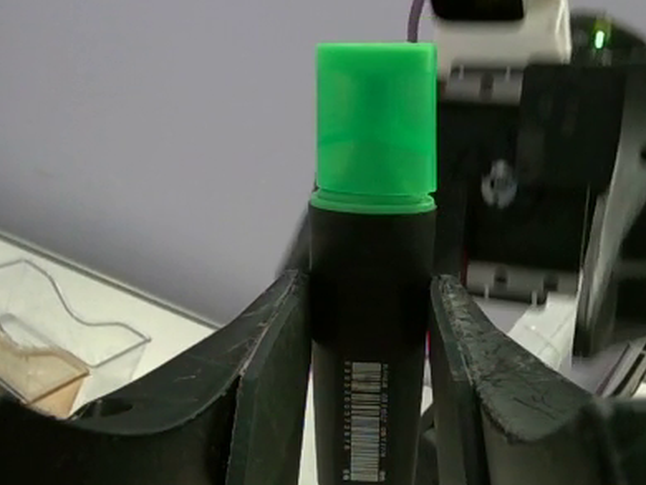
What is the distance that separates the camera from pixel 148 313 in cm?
78.6

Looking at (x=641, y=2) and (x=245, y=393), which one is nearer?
(x=245, y=393)

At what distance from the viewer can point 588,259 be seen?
0.19 m

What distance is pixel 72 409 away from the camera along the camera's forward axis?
22.48 inches

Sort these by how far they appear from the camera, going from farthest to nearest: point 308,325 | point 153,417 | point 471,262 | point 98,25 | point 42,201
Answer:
point 42,201, point 98,25, point 471,262, point 308,325, point 153,417

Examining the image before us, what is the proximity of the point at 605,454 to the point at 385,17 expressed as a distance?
0.74 m

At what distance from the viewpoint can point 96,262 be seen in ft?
2.83

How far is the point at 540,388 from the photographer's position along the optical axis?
79 millimetres

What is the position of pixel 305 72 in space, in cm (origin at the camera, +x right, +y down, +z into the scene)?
(-1.9, -19.8, 75.0)

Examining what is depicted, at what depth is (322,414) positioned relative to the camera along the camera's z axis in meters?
0.15

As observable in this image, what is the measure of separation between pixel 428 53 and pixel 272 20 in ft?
2.12

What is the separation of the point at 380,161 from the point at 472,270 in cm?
14.8

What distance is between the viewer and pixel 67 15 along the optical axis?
0.76 metres

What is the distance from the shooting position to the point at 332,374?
149mm

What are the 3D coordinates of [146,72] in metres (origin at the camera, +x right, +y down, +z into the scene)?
(-0.204, -0.200, 0.774)

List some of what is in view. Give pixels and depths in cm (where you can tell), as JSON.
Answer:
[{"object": "highlighter", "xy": [371, 321], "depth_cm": 14.1}, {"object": "clear box", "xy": [19, 321]}]

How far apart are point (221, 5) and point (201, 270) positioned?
12.84 inches

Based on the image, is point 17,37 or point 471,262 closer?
point 471,262
